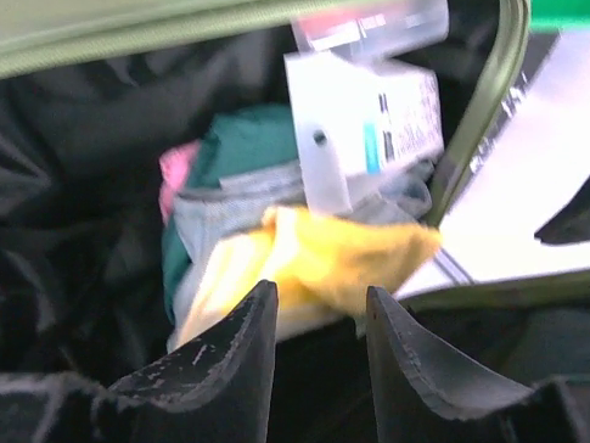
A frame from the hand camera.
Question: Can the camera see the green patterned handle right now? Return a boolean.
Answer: false

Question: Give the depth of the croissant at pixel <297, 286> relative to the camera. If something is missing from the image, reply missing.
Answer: missing

Question: So how far away from us is the soft yellow folded cloth at pixel <324, 250> in this picture? If something is missing from the image, reply missing.
Answer: It's 0.348 metres away.

